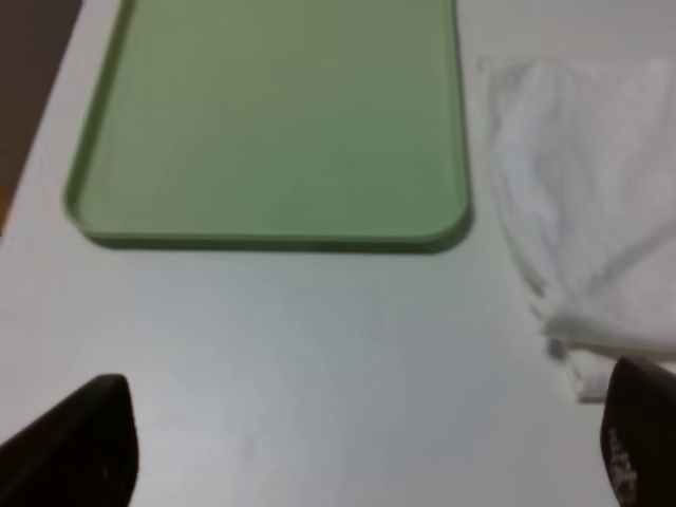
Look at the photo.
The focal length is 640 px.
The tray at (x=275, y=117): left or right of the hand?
left
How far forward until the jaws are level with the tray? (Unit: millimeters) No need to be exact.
339 millimetres
